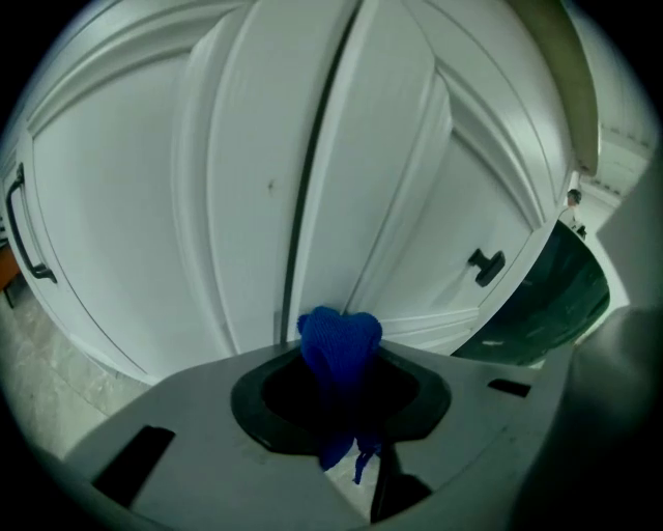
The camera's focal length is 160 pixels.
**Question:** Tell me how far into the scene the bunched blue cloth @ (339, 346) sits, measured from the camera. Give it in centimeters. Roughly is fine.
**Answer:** Approx. 8 cm.

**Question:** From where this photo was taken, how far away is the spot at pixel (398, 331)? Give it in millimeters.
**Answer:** Approx. 131 mm.

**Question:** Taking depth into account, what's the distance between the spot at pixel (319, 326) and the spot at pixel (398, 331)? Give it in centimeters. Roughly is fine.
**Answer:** Approx. 9 cm.

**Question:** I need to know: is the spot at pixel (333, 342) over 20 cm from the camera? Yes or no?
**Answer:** No.

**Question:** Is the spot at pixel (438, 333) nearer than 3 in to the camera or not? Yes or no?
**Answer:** No.

